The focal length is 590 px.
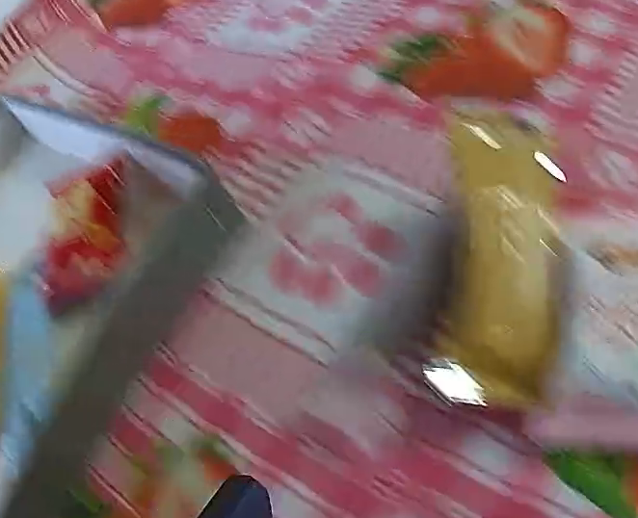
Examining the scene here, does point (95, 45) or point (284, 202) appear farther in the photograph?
point (95, 45)

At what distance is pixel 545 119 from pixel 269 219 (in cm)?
11.5

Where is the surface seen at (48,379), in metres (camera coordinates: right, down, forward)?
(-0.106, 0.042, 0.208)

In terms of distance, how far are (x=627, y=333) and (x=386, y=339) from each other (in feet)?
0.25

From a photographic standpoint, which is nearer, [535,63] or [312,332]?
[312,332]

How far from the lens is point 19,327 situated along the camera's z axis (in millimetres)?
228

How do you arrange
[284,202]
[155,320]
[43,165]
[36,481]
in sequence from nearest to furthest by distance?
[36,481], [155,320], [284,202], [43,165]

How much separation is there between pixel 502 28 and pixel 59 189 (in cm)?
21.1

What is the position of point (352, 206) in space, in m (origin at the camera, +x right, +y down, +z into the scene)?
(0.012, -0.020, 0.223)

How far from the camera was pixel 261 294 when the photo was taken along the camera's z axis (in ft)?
0.71

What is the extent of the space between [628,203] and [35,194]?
28.8cm

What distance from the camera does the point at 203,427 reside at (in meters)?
0.20

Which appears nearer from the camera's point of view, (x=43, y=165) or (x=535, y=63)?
(x=535, y=63)

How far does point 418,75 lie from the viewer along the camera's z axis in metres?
0.25

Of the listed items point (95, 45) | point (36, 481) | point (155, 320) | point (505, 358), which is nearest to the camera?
point (505, 358)

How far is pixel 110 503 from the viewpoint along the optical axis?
0.19 m

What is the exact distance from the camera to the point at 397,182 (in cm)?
22.3

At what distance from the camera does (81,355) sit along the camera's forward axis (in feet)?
0.61

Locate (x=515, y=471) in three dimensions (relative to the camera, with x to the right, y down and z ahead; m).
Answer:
(0.054, 0.060, 0.154)

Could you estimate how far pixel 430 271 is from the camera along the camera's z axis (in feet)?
0.65

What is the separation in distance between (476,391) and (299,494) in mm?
64

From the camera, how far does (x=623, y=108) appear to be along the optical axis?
21.0 cm

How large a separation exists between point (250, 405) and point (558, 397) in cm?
10.0
